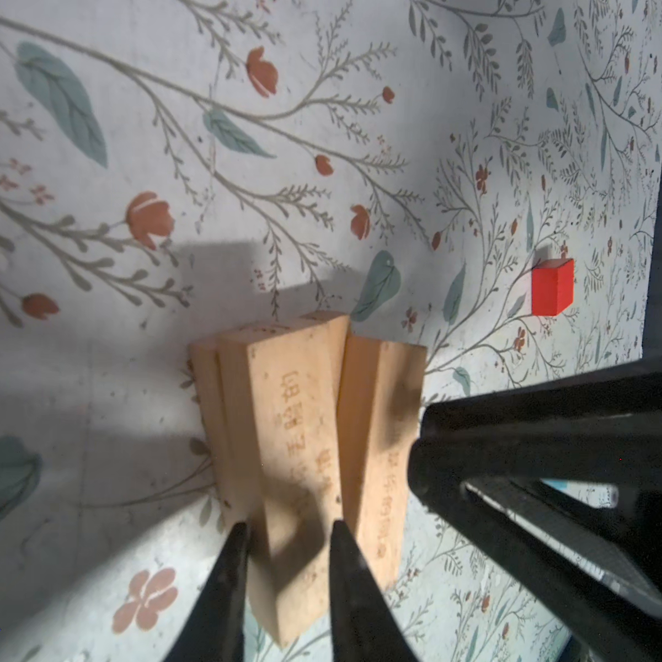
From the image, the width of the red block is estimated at 3 centimeters.
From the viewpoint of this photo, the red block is 24 centimeters away.
